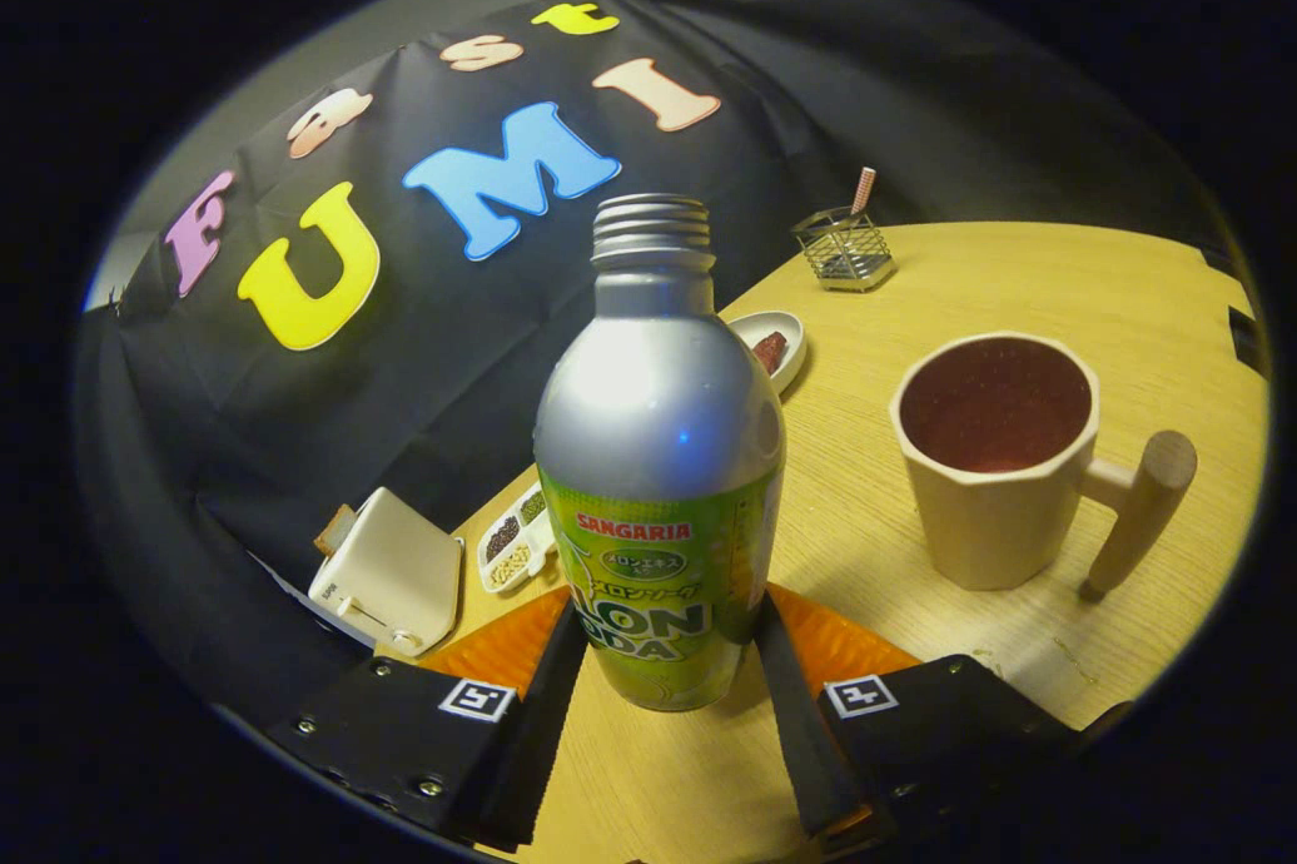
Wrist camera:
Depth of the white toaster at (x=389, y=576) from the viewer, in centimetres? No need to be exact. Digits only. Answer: 32
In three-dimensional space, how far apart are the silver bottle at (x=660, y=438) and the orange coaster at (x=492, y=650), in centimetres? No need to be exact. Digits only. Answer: 8
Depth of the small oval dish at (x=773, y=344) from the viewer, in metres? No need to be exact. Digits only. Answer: 0.43
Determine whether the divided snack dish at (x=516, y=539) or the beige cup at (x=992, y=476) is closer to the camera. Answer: beige cup
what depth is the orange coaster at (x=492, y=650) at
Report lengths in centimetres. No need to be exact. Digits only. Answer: 9
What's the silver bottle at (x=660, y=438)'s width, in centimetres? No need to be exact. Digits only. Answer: 6
